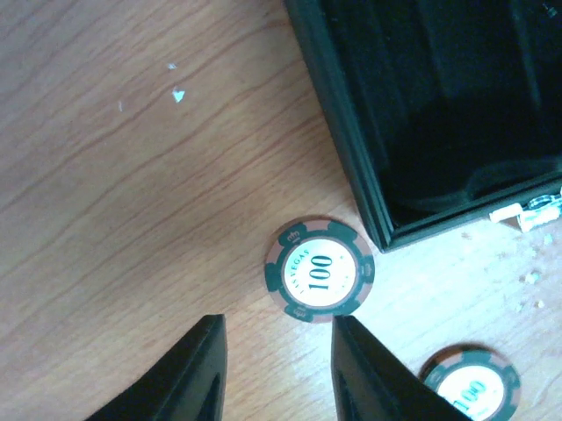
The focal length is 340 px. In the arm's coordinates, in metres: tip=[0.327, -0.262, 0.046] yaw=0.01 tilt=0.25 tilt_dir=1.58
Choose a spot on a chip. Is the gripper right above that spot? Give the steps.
Chip: at (319, 260)
Going straight down, the gripper lands at: (280, 289)
Gap right in the image: about 0.014 m
Gap up in the image: about 0.011 m
Image right, in the arm's axes = (cos(yaw), sin(yaw)) = (cos(0.01), sin(0.01)) = (1.000, 0.010)
Image up, in the arm's axes = (-sin(yaw), cos(yaw)) = (-0.010, 1.000)
Move = gap right * image right + gap up * image up = 0.014 * (1.000, 0.010) + 0.011 * (-0.010, 1.000) = (0.014, 0.011) m
Goal = tip + move = (0.327, -0.262) + (0.014, 0.011) = (0.341, -0.251) m
Distance to move = sqrt(0.014^2 + 0.011^2) = 0.018 m
Lined up (within 0.02 m)? 0.018 < 0.02, so yes
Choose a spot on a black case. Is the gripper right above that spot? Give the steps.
Black case: at (440, 92)
Going straight down, the gripper lands at: (280, 289)
Gap right in the image: about 0.048 m
Gap up in the image: about 0.069 m
Image right, in the arm's axes = (cos(yaw), sin(yaw)) = (cos(0.01), sin(0.01)) = (1.000, 0.010)
Image up, in the arm's axes = (-sin(yaw), cos(yaw)) = (-0.010, 1.000)
Move = gap right * image right + gap up * image up = 0.048 * (1.000, 0.010) + 0.069 * (-0.010, 1.000) = (0.047, 0.069) m
Goal = tip + move = (0.327, -0.262) + (0.047, 0.069) = (0.374, -0.193) m
Distance to move = sqrt(0.047^2 + 0.069^2) = 0.083 m
Lined up (within 0.02 m)? 0.083 >= 0.02, so no
